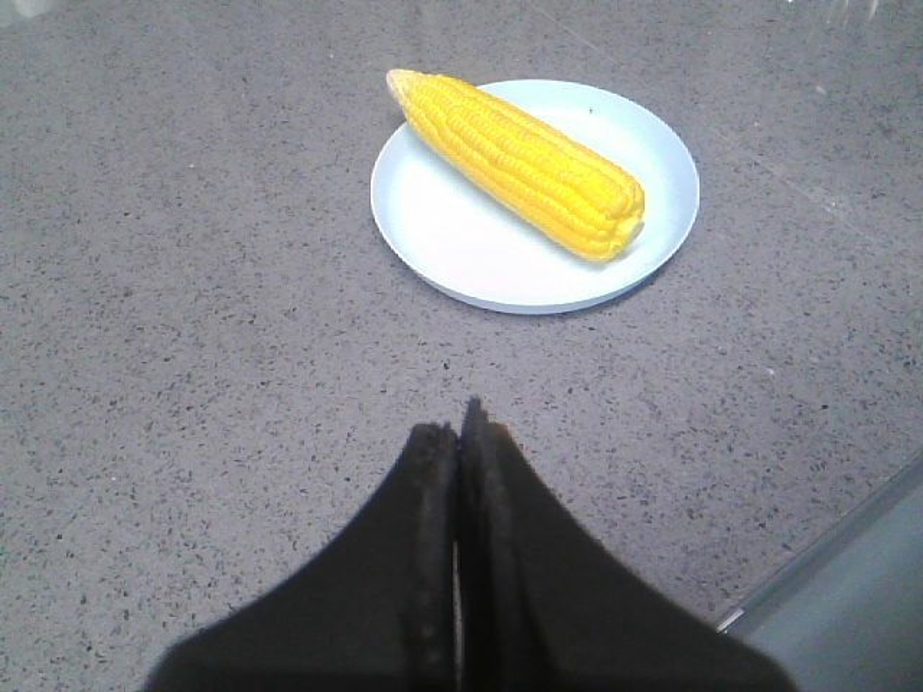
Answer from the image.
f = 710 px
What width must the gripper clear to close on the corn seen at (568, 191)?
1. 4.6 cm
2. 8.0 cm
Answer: 1. 4.6 cm
